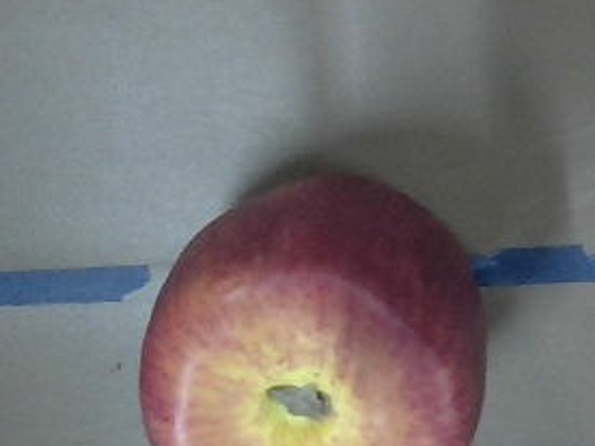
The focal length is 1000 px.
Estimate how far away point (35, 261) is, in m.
0.25
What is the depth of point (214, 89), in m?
0.23
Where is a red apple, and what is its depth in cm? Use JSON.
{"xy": [315, 343], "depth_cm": 18.2}
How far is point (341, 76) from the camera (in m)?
0.23
